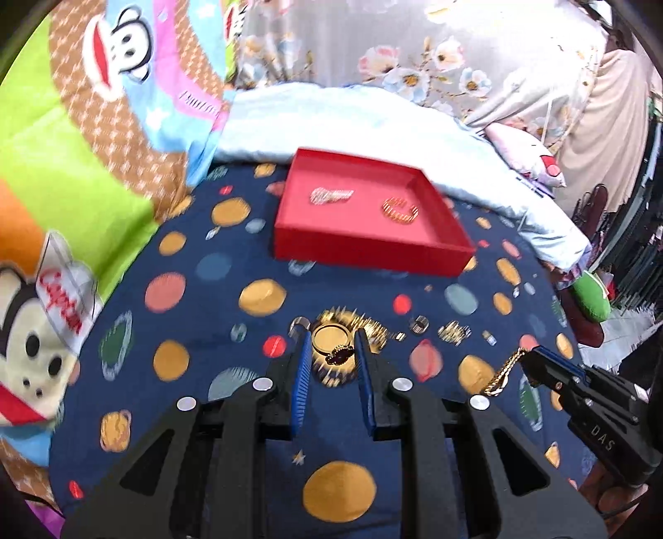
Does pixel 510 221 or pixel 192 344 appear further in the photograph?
pixel 510 221

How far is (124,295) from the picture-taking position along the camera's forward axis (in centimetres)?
21.1

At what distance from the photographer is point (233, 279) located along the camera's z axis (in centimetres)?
25.6

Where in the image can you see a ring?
[340, 355]

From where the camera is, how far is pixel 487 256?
373 millimetres

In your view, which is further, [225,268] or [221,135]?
[221,135]

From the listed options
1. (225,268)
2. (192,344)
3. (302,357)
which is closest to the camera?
(302,357)

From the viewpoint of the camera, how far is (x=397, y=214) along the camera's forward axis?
393 millimetres

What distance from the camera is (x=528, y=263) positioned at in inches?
15.63

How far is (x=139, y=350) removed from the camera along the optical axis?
0.177 metres

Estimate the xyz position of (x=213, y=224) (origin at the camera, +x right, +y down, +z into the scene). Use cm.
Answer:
(-15.8, -6.0, 31.3)

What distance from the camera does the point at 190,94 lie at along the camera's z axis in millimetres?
421

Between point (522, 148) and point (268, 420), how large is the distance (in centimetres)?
126.7

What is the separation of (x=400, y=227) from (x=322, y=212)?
11.9 centimetres

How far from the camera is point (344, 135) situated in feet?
1.770

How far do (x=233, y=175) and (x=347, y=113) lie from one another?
521 millimetres

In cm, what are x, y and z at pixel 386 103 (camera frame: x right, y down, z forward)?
(23.9, -72.5, 92.7)

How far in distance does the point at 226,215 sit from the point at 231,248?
0.232 ft
